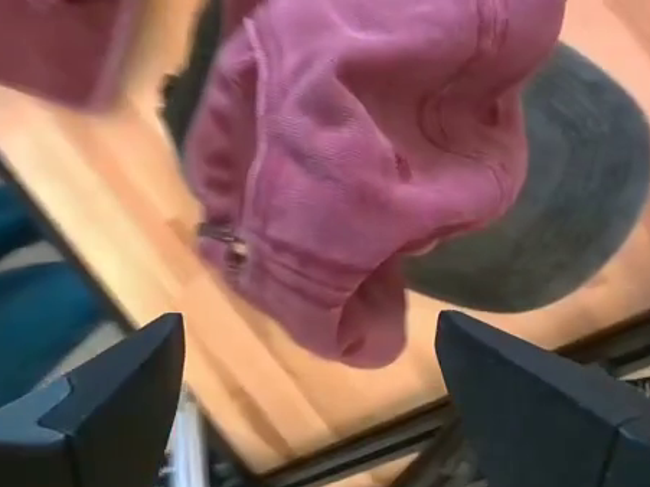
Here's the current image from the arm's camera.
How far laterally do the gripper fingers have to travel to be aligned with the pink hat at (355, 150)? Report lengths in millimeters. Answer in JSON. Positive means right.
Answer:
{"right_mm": 12}
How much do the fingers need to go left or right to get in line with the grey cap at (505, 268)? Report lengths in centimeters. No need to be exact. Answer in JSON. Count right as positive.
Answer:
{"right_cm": 11}
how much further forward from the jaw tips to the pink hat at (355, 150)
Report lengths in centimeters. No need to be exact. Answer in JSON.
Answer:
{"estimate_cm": 4}
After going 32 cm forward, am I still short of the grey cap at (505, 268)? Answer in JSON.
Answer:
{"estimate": false}
